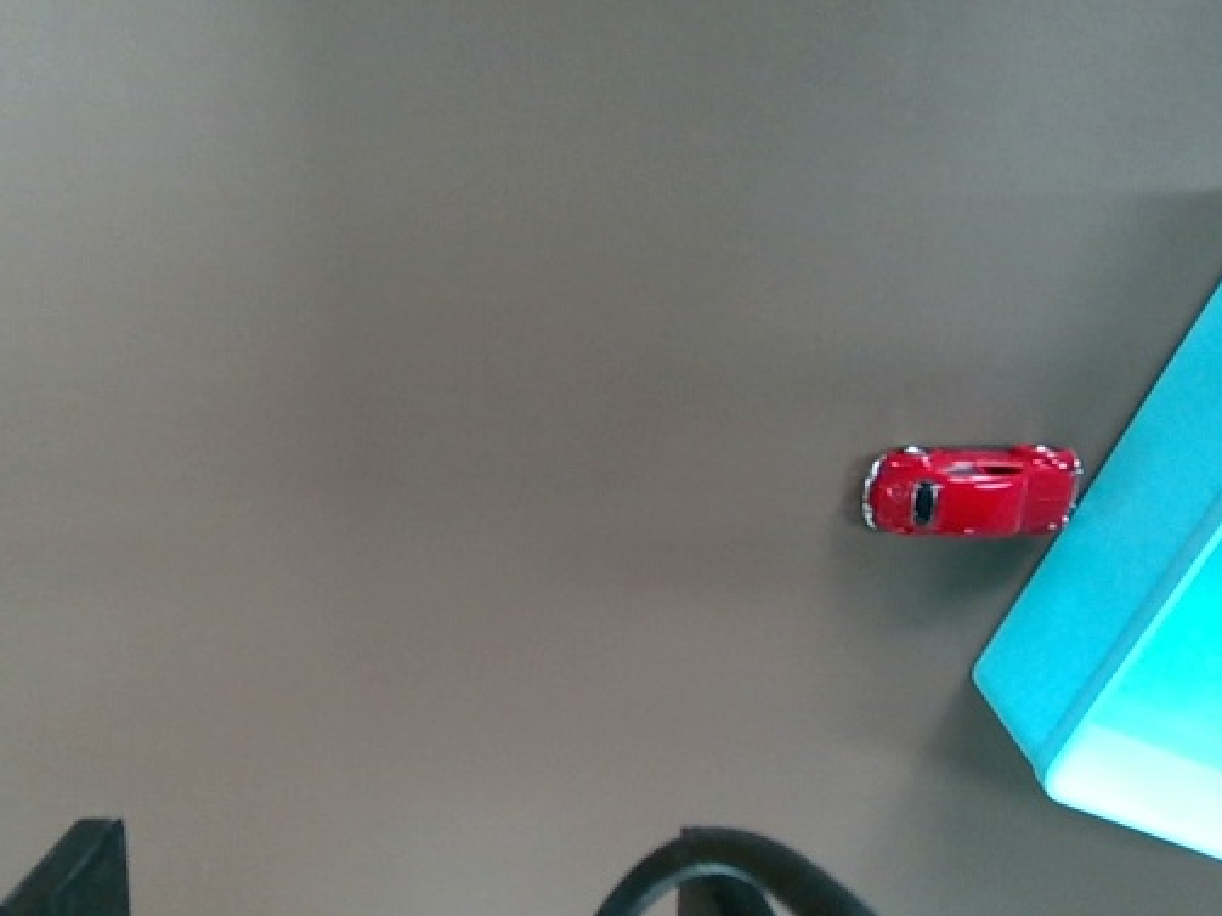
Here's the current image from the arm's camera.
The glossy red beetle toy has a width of 4.2cm.
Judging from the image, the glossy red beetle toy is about 10.0cm long.
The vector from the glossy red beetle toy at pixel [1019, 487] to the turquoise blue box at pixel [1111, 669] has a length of 9.1cm.
